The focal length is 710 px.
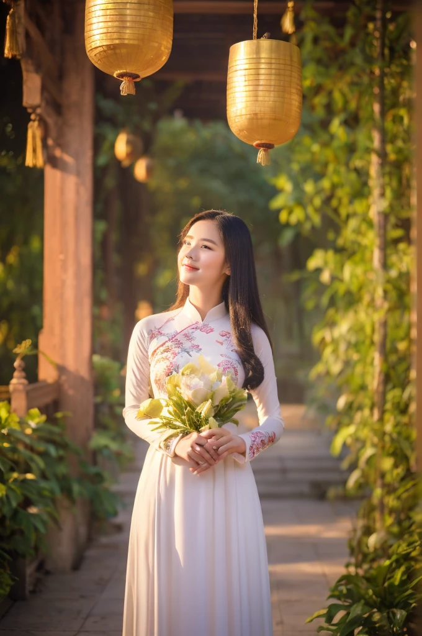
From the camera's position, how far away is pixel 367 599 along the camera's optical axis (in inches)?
119

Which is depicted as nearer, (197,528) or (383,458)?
(197,528)

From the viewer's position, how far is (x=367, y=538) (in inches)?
158

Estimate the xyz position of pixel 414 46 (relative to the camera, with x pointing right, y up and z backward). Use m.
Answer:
(1.10, 1.47, -3.87)

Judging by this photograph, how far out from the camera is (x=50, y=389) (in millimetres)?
4336

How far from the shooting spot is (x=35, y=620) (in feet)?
11.4

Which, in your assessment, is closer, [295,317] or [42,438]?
[42,438]

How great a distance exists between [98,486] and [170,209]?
908 centimetres

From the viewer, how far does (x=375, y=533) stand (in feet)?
12.9

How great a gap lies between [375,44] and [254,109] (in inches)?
82.5

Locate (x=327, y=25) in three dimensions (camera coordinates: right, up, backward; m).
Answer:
(0.72, 1.82, -4.44)

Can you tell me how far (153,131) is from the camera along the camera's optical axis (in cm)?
730

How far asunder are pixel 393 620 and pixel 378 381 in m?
1.57

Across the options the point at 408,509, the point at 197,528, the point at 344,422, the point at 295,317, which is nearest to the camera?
the point at 197,528

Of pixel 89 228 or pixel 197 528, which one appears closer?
pixel 197 528

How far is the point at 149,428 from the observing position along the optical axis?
7.59 feet

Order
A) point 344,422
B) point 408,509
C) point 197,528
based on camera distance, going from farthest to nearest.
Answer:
point 344,422 > point 408,509 > point 197,528

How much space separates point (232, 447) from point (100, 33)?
1402mm

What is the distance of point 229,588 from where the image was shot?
223 cm

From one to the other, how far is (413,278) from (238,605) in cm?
227

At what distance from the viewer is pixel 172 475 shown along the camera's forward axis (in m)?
2.29

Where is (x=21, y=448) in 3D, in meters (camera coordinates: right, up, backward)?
(-0.96, -0.66, -3.61)

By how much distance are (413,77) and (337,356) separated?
5.75ft
